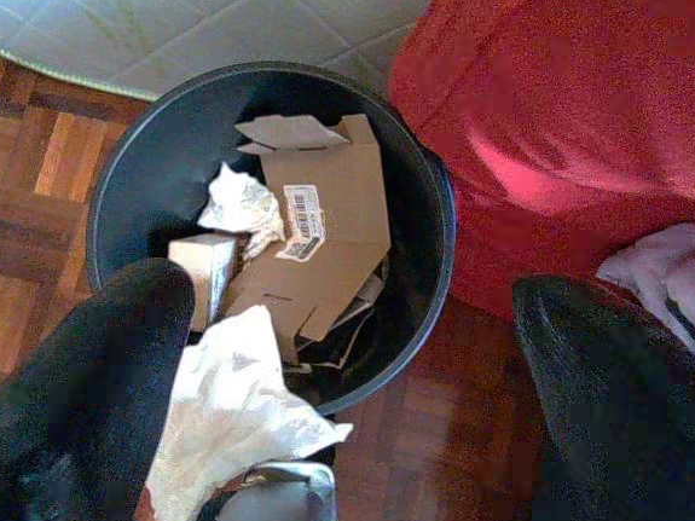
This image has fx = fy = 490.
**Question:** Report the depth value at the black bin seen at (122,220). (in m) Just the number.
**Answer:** 0.400

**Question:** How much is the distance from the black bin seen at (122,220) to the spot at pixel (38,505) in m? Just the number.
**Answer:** 0.384

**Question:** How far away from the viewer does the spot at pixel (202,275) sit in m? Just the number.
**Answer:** 0.442

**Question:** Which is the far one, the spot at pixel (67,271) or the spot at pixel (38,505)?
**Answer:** spot at pixel (67,271)

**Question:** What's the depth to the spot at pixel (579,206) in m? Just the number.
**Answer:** 0.361

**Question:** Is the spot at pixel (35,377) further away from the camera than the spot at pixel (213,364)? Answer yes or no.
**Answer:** No.

